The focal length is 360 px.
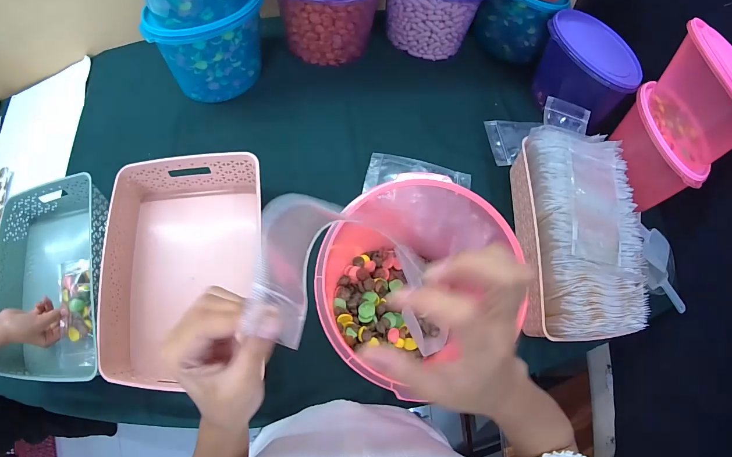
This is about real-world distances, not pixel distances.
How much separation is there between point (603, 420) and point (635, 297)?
1.987 feet

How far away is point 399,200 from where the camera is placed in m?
0.537

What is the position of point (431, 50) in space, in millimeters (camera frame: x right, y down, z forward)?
(140, -351, 644)

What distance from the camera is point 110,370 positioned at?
34.5 centimetres

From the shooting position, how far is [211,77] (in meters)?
0.522

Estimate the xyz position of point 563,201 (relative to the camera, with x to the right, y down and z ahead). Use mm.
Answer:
(288, -34, 460)

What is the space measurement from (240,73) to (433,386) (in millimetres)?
573

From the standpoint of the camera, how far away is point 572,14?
510 mm

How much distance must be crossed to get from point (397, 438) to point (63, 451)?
1.545 meters

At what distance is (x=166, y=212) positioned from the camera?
0.500 metres

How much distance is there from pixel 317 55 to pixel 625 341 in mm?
1006

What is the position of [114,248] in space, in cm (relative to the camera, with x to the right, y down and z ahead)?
(-35.2, 3.3, 41.3)

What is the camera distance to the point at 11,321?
0.943 feet

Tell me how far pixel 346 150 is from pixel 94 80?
2.006 feet

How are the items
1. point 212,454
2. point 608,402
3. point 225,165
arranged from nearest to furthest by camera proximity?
point 212,454, point 225,165, point 608,402

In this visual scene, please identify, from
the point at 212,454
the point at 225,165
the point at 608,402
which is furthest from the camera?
the point at 608,402

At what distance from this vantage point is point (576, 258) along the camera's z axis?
0.430m

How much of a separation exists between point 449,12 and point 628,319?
587 mm

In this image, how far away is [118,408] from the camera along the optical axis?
390mm

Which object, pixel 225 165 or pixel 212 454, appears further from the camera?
pixel 225 165

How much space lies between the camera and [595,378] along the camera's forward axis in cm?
79.0
